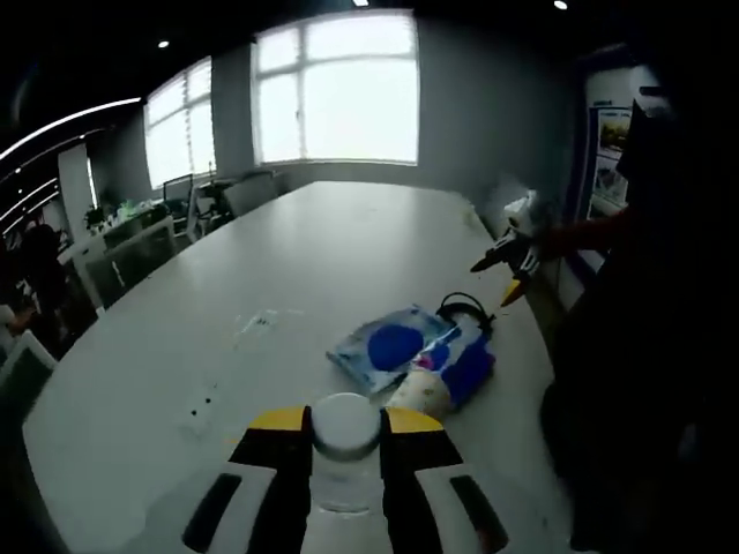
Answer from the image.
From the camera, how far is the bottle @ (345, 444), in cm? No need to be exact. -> 8
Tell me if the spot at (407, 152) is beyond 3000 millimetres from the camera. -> No.
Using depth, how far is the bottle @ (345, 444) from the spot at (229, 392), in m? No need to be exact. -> 0.36
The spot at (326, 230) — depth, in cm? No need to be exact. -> 87
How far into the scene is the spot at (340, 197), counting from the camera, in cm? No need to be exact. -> 125
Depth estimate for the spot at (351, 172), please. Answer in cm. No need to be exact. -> 232
